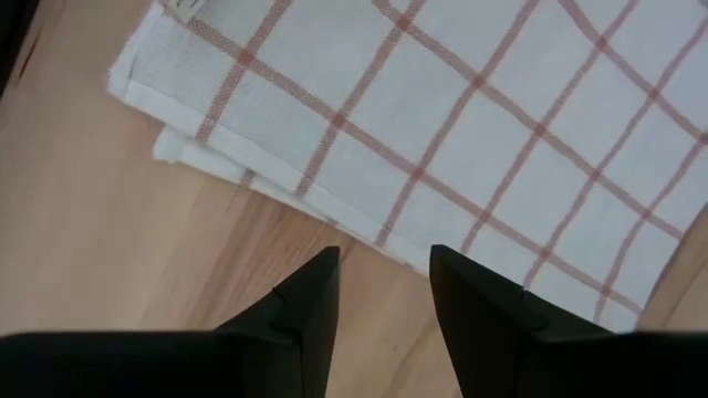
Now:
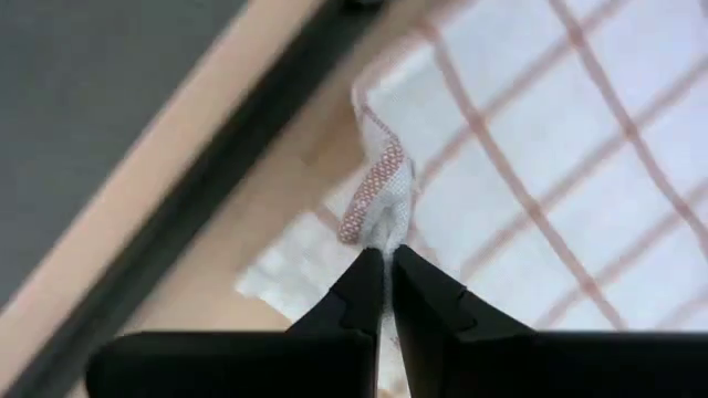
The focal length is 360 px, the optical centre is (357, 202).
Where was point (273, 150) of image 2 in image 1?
out of view
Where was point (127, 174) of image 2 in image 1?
out of view
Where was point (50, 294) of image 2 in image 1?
out of view
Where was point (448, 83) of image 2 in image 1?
out of view
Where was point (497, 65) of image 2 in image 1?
out of view
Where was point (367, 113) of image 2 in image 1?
out of view
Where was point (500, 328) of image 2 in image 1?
on the gripper
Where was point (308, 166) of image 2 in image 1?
out of view
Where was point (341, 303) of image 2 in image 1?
on the gripper
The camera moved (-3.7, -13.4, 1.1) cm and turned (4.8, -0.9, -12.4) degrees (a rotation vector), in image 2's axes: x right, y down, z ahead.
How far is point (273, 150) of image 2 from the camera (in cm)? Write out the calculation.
In image 1: out of view, so can't triangulate
Estimated depth ≈ 16.6 cm
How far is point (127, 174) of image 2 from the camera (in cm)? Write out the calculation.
In image 1: out of view, so can't triangulate
Estimated depth ≈ 15.2 cm
